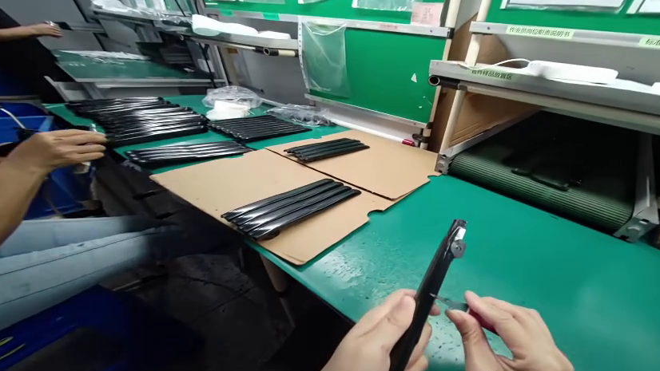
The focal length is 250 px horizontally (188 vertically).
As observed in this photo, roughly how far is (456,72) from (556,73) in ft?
0.666

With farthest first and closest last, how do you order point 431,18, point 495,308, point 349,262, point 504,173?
point 431,18
point 504,173
point 349,262
point 495,308

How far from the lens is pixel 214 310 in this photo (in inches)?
53.71

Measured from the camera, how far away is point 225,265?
1.631 m

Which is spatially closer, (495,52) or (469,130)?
(495,52)

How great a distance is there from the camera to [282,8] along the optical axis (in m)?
0.933

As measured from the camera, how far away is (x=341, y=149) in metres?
0.841

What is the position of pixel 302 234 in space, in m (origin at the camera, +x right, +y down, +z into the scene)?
(-0.042, 0.115, 0.502)

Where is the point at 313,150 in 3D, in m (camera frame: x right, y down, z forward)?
(-0.040, -0.138, 0.810)

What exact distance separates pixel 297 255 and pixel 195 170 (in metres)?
0.454

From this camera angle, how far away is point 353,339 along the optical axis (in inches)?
8.11

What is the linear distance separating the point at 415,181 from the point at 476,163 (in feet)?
0.560

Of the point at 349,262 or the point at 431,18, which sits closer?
the point at 349,262

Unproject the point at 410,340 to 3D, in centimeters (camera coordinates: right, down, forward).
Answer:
(6.3, 16.5, 20.1)

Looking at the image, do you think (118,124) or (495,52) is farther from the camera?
(118,124)

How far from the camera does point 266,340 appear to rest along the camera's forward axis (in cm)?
120.0

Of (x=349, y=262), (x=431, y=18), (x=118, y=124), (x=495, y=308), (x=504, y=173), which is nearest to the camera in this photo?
(x=495, y=308)

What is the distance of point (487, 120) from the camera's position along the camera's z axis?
65.0 centimetres

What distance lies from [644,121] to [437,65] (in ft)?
1.380

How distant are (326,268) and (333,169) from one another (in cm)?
36.8

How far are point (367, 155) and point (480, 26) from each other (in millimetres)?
523

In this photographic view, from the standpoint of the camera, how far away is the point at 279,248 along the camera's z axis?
479mm

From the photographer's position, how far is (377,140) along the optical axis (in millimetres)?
919
